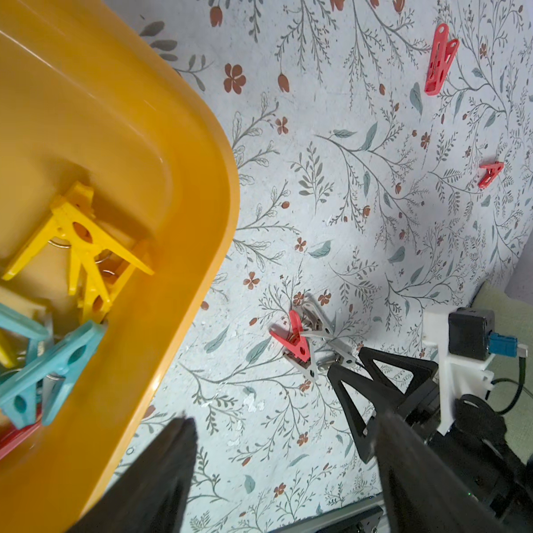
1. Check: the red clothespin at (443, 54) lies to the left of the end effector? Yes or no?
no
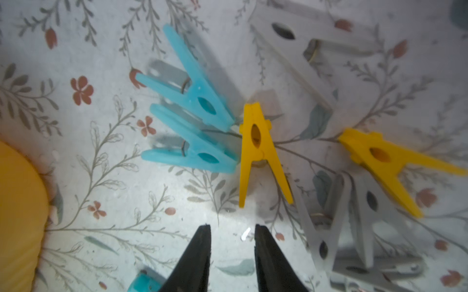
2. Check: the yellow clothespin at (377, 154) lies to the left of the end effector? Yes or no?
no
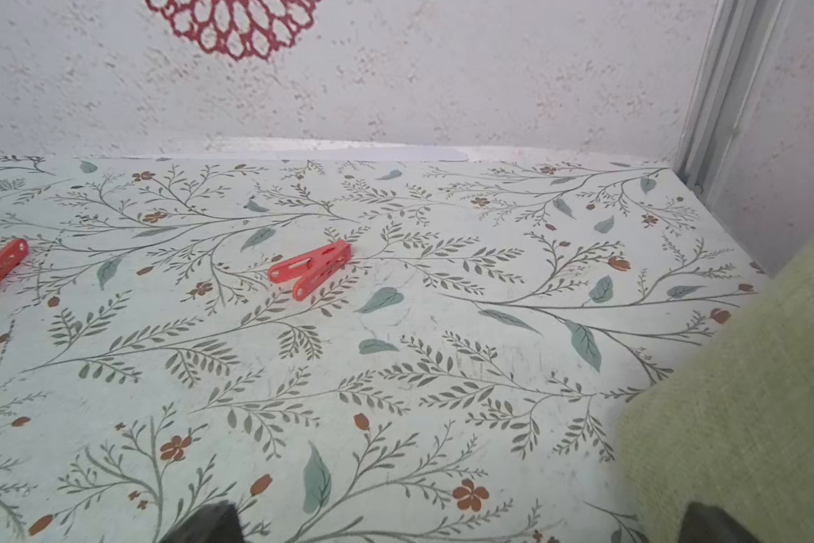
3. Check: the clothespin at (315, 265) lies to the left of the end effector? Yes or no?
yes
